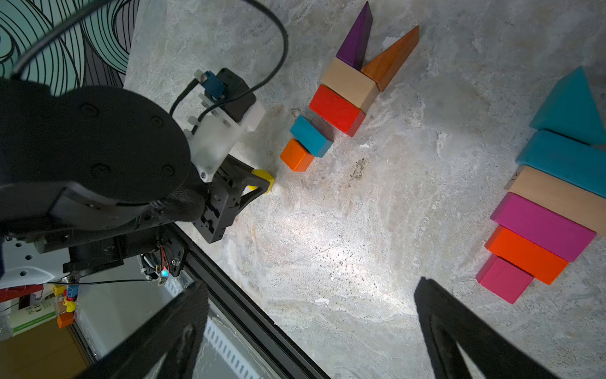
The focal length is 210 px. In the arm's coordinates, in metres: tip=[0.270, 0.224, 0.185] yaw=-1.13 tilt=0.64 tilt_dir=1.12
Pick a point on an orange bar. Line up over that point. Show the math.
Orange bar: at (526, 254)
Spot straight below the gripper: (372, 235)
Gap right in the picture ≈ 0.136 m
Gap up in the picture ≈ -0.003 m
Picture right, in the arm's axes = (cos(yaw), sin(yaw)) = (cos(-1.13), sin(-1.13)) = (0.427, -0.904)
Picture up, in the arm's axes = (-sin(yaw), cos(yaw)) = (0.904, 0.427)
Move = gap right · picture right + gap up · picture up = 0.136 · (0.427, -0.904) + (-0.003) · (0.904, 0.427) = (0.055, -0.124) m
New position = tip + move = (0.270, 0.224) + (0.055, -0.124) = (0.325, 0.100) m
Distance to move = √(0.055² + (-0.124)²) = 0.136 m
Lined up before moving (within 0.02 m)? 0.136 ≥ 0.02, so no
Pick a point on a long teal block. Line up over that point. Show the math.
Long teal block: at (557, 157)
Spot straight below the gripper: (372, 235)
Gap right in the picture ≈ 0.153 m
Gap up in the picture ≈ 0.077 m
Picture right, in the arm's axes = (cos(yaw), sin(yaw)) = (cos(-1.13), sin(-1.13)) = (0.427, -0.904)
Picture up, in the arm's axes = (-sin(yaw), cos(yaw)) = (0.904, 0.427)
Move = gap right · picture right + gap up · picture up = 0.153 · (0.427, -0.904) + 0.077 · (0.904, 0.427) = (0.135, -0.105) m
New position = tip + move = (0.270, 0.224) + (0.135, -0.105) = (0.405, 0.119) m
Distance to move = √(0.135² + (-0.105)²) = 0.171 m
Lined up before moving (within 0.02 m)? 0.171 ≥ 0.02, so no
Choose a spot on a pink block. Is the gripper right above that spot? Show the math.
Pink block: at (503, 279)
Spot straight below the gripper: (372, 235)
Gap right in the picture ≈ 0.120 m
Gap up in the picture ≈ -0.025 m
Picture right, in the arm's axes = (cos(yaw), sin(yaw)) = (cos(-1.13), sin(-1.13)) = (0.427, -0.904)
Picture up, in the arm's axes = (-sin(yaw), cos(yaw)) = (0.904, 0.427)
Move = gap right · picture right + gap up · picture up = 0.120 · (0.427, -0.904) + (-0.025) · (0.904, 0.427) = (0.029, -0.119) m
New position = tip + move = (0.270, 0.224) + (0.029, -0.119) = (0.299, 0.105) m
Distance to move = √(0.029² + (-0.119)²) = 0.122 m
Lined up (within 0.02 m)? 0.122 ≥ 0.02, so no
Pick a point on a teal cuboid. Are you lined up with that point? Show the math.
Teal cuboid: at (310, 135)
Spot straight below the gripper: (372, 235)
Gap right in the picture ≈ -0.070 m
Gap up in the picture ≈ 0.115 m
Picture right, in the arm's axes = (cos(yaw), sin(yaw)) = (cos(-1.13), sin(-1.13)) = (0.427, -0.904)
Picture up, in the arm's axes = (-sin(yaw), cos(yaw)) = (0.904, 0.427)
Move = gap right · picture right + gap up · picture up = -0.070 · (0.427, -0.904) + 0.115 · (0.904, 0.427) = (0.074, 0.112) m
New position = tip + move = (0.270, 0.224) + (0.074, 0.112) = (0.344, 0.336) m
Distance to move = √(0.074² + 0.112²) = 0.134 m
Lined up (within 0.02 m)? 0.134 ≥ 0.02, so no
